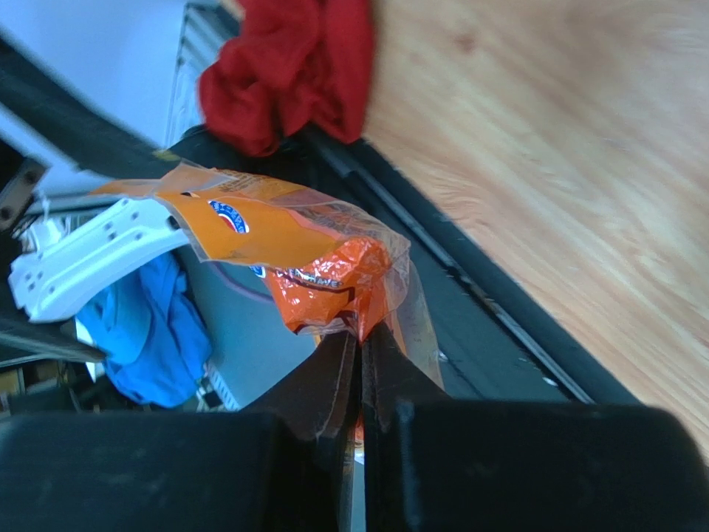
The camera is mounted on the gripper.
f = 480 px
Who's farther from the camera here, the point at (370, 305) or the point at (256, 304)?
point at (256, 304)
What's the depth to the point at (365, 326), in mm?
120
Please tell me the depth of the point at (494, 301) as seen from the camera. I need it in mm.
383
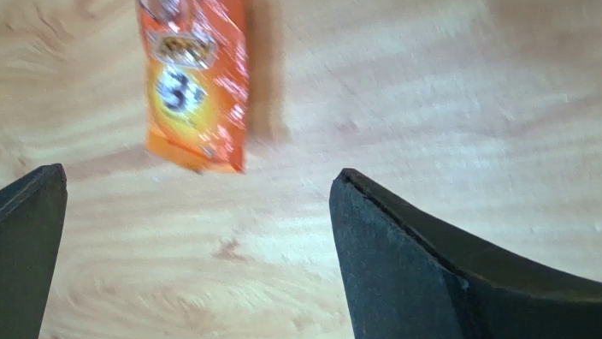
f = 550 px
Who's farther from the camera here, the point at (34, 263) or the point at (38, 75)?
point at (38, 75)
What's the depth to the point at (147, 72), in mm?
265
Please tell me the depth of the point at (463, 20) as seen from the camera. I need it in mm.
204
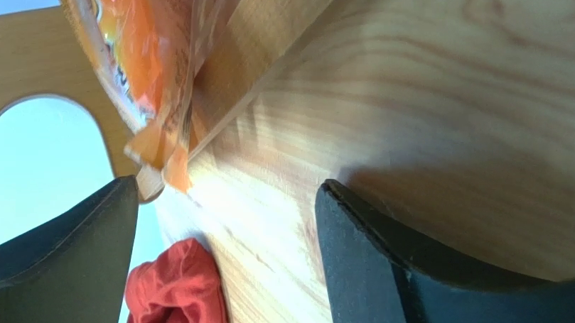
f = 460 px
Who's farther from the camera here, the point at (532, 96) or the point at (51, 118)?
point at (51, 118)
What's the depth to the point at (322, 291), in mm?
188
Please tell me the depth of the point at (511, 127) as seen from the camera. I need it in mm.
94
